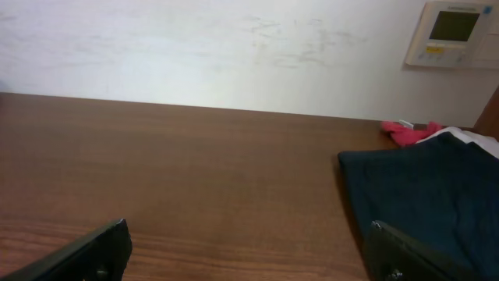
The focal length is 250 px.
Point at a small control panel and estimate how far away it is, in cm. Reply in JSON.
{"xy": [451, 31], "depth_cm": 52.7}
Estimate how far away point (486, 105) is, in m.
0.61
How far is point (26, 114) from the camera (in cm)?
53.0
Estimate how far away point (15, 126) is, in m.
0.49
